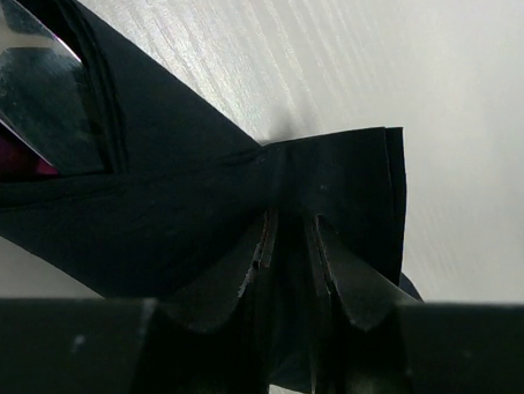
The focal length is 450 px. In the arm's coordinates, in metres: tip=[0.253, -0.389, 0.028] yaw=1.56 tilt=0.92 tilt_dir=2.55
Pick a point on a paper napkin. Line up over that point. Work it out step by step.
Paper napkin: pixel (182, 191)
Going straight down, the gripper lands at: (286, 224)
Error right in the picture ≈ -0.033 m
Error up in the picture ≈ 0.015 m
Picture right, in the arm's axes = (cos(yaw), sin(yaw)) = (cos(1.56), sin(1.56)) = (0.011, 1.000)
Picture up, in the arm's axes = (-sin(yaw), cos(yaw)) = (-1.000, 0.011)
Move = error right × picture right + error up × picture up = -0.033 × (0.011, 1.000) + 0.015 × (-1.000, 0.011) = (-0.015, -0.033) m
Target = tip + move = (0.253, -0.389) + (-0.015, -0.033) = (0.238, -0.422) m
Length of the move = √((-0.015)² + (-0.033)²) = 0.036 m
Lined up before the move (within 0.02 m)? 0.036 ≥ 0.02, so no
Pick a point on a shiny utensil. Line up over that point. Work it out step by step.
Shiny utensil: pixel (4, 64)
Going straight down, the gripper lands at: (286, 224)
Error right in the picture ≈ -0.076 m
Error up in the picture ≈ 0.049 m
Picture right, in the arm's axes = (cos(yaw), sin(yaw)) = (cos(1.56), sin(1.56)) = (0.011, 1.000)
Picture up, in the arm's axes = (-sin(yaw), cos(yaw)) = (-1.000, 0.011)
Move = error right × picture right + error up × picture up = -0.076 × (0.011, 1.000) + 0.049 × (-1.000, 0.011) = (-0.050, -0.075) m
Target = tip + move = (0.253, -0.389) + (-0.050, -0.075) = (0.203, -0.464) m
Length of the move = √((-0.050)² + (-0.075)²) = 0.090 m
Lined up before the move (within 0.02 m)? 0.090 ≥ 0.02, so no
